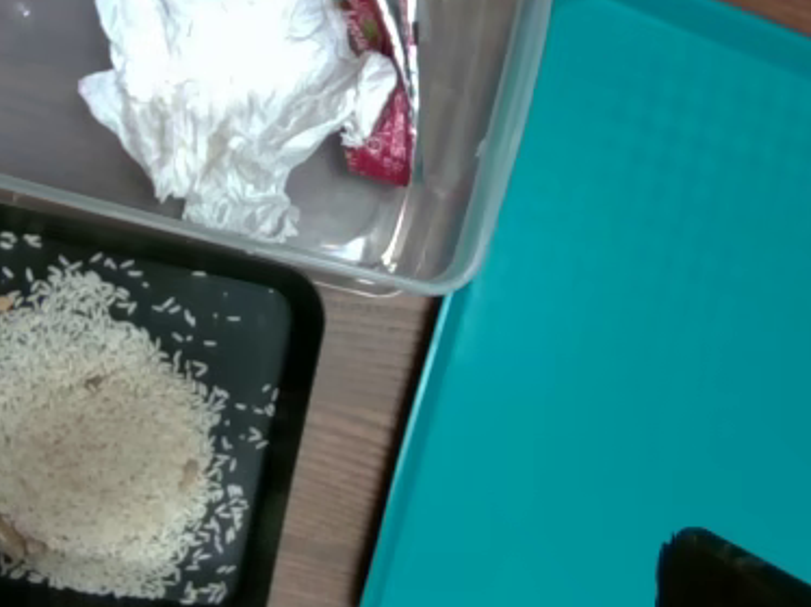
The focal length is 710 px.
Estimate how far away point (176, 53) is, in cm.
31.8
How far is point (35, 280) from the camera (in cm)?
34.0
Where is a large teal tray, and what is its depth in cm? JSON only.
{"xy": [688, 334], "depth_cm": 40.3}
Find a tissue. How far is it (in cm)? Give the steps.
Position in the image: (241, 81)
Endpoints: (112, 53), (376, 121)
Size in the image = √((376 - 112)² + (121 - 53)²) = 273 px
Real size ≈ 12.4 cm
Distance = focal length · real size / size in the image = 710 · 12.4 / 273 = 32.2 cm
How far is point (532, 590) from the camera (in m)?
0.388
